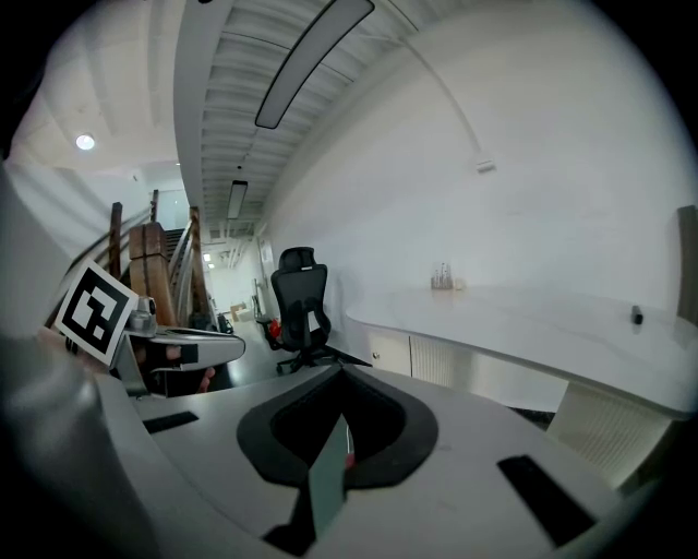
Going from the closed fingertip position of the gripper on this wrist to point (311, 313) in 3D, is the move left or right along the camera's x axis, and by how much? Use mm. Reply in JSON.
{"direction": "left", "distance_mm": 289}

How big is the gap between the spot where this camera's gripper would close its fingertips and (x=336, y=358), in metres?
1.699

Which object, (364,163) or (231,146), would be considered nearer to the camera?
(364,163)

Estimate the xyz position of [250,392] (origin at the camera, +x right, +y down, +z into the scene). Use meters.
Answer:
(-0.048, 0.054, 0.065)

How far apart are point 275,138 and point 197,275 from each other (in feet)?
7.244

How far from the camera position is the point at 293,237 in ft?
6.592

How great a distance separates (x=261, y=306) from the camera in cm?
360.0

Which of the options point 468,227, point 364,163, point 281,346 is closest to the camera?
point 468,227

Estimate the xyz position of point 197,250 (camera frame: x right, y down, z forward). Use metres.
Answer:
(-2.354, -0.492, 2.029)

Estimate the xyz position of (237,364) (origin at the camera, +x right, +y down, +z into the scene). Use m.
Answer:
(-1.403, 1.040, 1.727)

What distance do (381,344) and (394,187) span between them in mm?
912

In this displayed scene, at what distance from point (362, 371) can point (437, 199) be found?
0.956m

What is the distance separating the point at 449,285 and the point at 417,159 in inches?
29.12

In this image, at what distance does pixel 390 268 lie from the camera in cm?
105.7

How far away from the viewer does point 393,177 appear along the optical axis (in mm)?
922

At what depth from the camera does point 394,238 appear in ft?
3.291

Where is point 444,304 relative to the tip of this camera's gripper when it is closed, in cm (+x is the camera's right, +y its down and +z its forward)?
(34.6, 2.5, 42.3)

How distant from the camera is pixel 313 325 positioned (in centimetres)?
130.0

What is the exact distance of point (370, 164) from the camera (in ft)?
3.347

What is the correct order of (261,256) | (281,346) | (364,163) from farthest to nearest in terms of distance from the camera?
(261,256) > (281,346) > (364,163)

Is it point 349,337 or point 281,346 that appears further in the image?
point 349,337

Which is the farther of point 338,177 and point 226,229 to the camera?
point 226,229

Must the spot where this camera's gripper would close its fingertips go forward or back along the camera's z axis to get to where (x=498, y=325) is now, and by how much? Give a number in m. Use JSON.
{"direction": "forward", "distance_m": 0.173}

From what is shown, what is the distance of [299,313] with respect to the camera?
1250 millimetres

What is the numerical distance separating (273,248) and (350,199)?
191.3 cm

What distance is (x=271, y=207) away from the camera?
2521 millimetres

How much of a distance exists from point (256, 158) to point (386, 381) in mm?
2672
